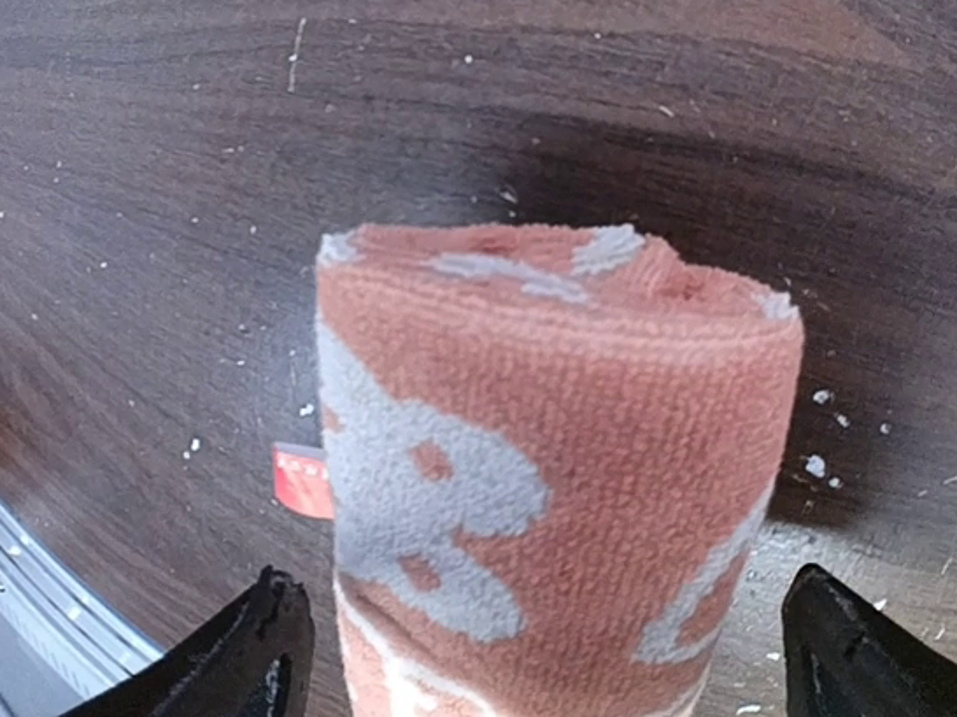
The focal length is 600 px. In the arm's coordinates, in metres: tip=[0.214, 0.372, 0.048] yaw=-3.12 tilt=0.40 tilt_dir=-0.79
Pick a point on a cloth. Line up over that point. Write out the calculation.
Cloth: at (554, 405)
Where the gripper would land: (544, 611)
Offset right in the image ≈ 0.007 m
Offset up in the image ≈ 0.044 m
Image right, in the arm's axes = (cos(yaw), sin(yaw)) = (cos(-3.12), sin(-3.12)) = (-1.000, -0.022)
Image up, in the arm's axes = (-sin(yaw), cos(yaw)) = (0.022, -1.000)
Move = offset right × image right + offset up × image up = 0.007 × (-1.000, -0.022) + 0.044 × (0.022, -1.000) = (-0.006, -0.044) m
New position = tip + move = (0.214, 0.372) + (-0.006, -0.044) = (0.208, 0.328) m
Distance to move = √((-0.006)² + (-0.044)²) = 0.044 m
Lined up before the move (within 0.02 m)? 0.044 ≥ 0.02, so no
